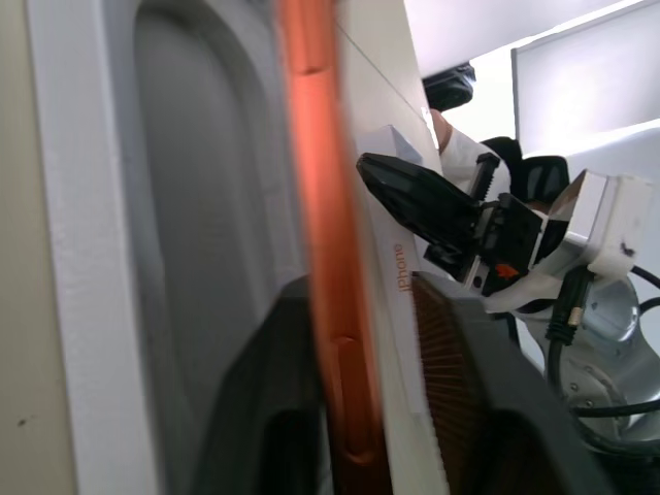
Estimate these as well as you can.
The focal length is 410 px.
> Which sits closer to the camera, the point at (591,229) or the phone at (332,340), in this frame?
The phone at (332,340)
> Which sits closer to the camera, the point at (381,132) or the point at (563,338), in this frame?
The point at (563,338)
> Which sits closer to the camera, the point at (316,281) or the point at (389,168), in this frame?
The point at (316,281)
